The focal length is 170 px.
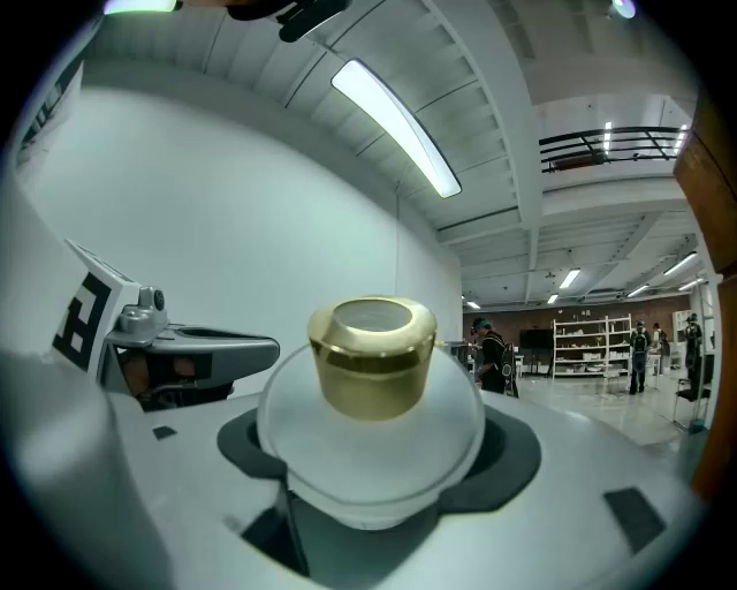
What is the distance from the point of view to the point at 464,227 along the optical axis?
2012 millimetres

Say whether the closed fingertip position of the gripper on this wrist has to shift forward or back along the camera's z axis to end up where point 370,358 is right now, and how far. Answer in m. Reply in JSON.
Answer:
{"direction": "back", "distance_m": 0.047}

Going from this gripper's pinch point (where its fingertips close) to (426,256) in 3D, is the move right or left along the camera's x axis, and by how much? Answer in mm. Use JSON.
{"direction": "right", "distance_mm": 657}

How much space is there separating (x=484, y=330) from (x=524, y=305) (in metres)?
4.056

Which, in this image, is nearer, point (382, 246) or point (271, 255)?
point (271, 255)

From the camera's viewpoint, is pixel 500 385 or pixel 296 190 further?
pixel 500 385

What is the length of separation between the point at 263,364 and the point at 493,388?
265.6 centimetres

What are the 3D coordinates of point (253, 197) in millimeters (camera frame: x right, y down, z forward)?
(-586, -500, 708)

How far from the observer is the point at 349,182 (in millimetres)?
1170

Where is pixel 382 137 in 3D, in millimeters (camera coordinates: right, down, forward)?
(96, -1266, 1095)

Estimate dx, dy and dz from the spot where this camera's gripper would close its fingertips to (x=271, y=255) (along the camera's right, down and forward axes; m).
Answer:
(-0.482, -0.259, 0.669)

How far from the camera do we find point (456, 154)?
3.757ft

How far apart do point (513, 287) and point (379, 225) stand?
472.6 cm

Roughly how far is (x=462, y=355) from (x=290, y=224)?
273.1 cm

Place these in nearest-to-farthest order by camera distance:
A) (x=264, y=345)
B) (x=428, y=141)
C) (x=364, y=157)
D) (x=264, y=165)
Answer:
(x=264, y=345) < (x=264, y=165) < (x=428, y=141) < (x=364, y=157)

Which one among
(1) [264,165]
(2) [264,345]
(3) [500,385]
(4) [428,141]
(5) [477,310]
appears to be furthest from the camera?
(5) [477,310]

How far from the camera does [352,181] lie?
1.200m

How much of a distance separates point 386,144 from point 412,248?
989mm

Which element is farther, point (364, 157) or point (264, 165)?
point (364, 157)

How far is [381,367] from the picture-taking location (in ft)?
0.197

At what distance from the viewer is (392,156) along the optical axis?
1.262 metres

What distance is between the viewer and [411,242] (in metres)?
1.725

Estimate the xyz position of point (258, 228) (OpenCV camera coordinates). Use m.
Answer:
(-0.547, -0.334, 0.731)

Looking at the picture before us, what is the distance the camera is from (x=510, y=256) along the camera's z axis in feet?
8.609

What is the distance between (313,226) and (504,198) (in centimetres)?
198.5

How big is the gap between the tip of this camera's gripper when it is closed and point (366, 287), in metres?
1.127

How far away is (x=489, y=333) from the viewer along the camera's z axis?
201.3cm
